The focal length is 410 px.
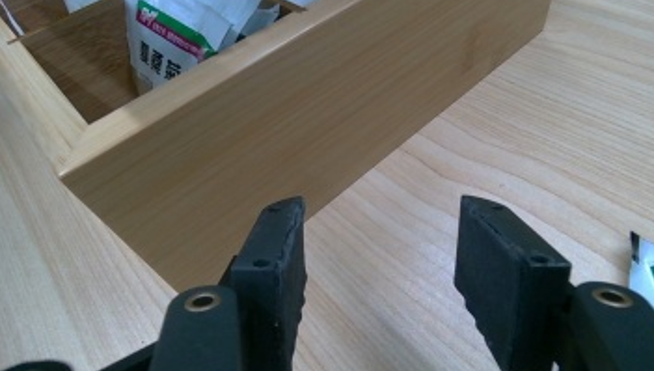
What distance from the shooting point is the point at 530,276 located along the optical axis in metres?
0.07

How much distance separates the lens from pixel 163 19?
140 millimetres

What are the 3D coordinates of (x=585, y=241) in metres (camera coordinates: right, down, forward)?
(0.093, 0.020, 0.139)

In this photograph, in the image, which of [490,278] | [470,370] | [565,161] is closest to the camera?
[490,278]

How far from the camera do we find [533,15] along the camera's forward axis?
204 millimetres

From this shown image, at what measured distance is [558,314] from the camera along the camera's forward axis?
67 mm

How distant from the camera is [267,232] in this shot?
81mm

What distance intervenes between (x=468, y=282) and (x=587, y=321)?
3.3 cm

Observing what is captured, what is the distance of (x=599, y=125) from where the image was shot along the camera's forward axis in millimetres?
171

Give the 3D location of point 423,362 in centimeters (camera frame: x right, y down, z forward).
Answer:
(3.0, 5.5, 12.3)

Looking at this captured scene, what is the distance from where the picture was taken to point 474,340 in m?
0.12

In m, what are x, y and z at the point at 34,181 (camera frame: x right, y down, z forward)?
(-0.146, -0.002, 0.209)

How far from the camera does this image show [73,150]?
0.10m

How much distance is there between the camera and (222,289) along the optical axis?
6.8 centimetres

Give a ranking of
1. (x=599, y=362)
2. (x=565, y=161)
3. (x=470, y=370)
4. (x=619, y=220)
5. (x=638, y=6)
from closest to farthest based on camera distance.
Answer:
(x=599, y=362), (x=470, y=370), (x=619, y=220), (x=565, y=161), (x=638, y=6)

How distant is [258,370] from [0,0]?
0.19 metres

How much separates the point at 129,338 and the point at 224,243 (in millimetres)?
50

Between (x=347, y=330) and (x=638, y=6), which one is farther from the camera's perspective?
(x=638, y=6)

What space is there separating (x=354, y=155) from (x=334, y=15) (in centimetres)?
5.8

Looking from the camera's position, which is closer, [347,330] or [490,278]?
[490,278]

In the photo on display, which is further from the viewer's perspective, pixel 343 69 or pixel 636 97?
pixel 636 97

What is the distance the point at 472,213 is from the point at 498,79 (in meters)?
0.14
